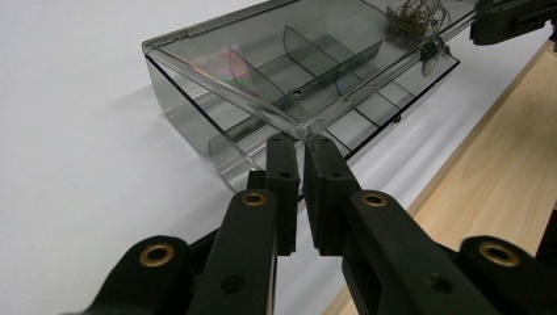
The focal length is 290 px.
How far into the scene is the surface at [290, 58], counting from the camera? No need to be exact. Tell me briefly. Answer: In this image, the depth of the surface at [290, 58] is roughly 25 cm.
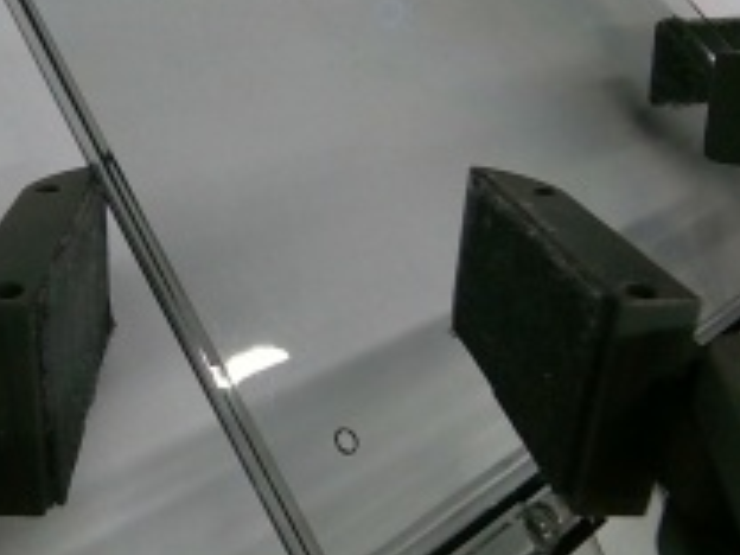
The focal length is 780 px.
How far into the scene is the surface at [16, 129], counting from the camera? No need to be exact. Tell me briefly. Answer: In this image, the depth of the surface at [16, 129] is roughly 11 cm.
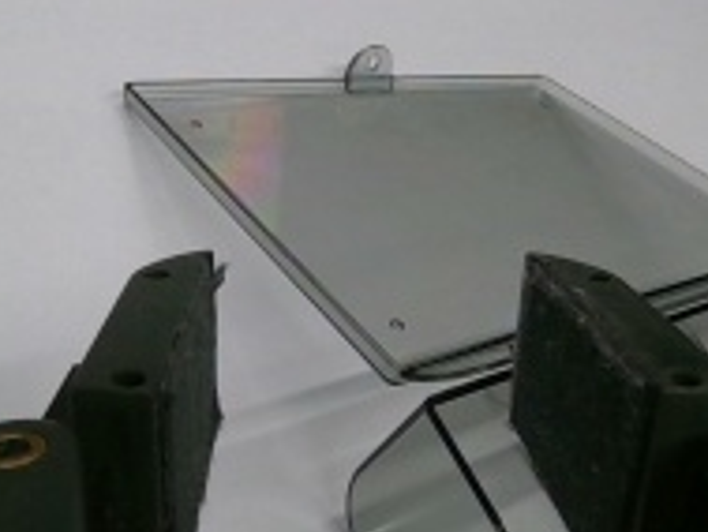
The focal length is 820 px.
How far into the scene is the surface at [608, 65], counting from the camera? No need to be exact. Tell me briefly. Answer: In this image, the depth of the surface at [608, 65] is roughly 38 cm.
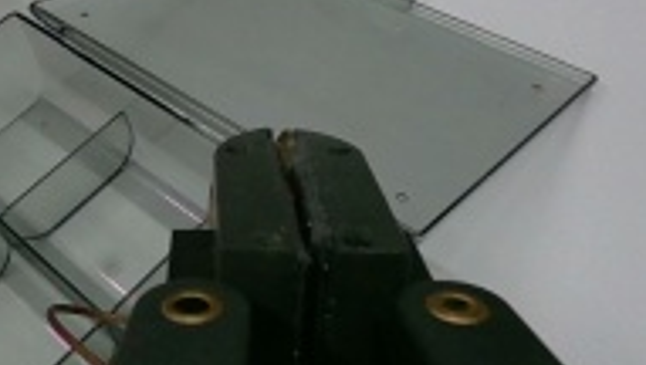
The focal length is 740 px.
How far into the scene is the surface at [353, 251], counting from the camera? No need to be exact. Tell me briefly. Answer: In this image, the depth of the surface at [353, 251] is roughly 8 cm.
